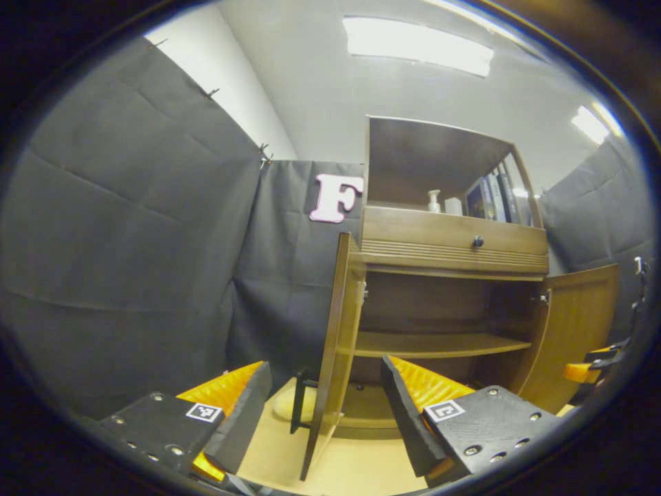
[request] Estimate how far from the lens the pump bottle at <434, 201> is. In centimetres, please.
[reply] 78.1
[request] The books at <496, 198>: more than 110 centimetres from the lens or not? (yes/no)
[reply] No.
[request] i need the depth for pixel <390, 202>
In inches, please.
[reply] 41.5
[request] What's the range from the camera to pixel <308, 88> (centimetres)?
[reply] 178.7
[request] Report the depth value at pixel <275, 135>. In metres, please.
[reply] 2.170
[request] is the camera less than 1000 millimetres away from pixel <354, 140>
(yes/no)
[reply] No.
